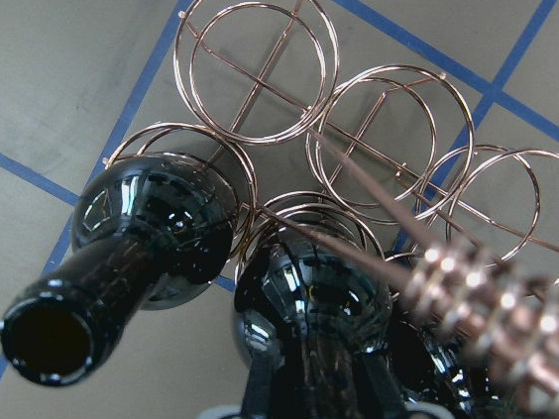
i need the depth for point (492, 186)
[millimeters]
About 365 mm

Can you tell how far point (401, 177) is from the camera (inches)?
About 14 in

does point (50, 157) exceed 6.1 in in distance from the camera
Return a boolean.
True

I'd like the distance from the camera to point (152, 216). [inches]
About 8 in

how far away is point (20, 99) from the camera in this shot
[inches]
About 14 in

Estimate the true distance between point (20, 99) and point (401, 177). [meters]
About 0.30 m

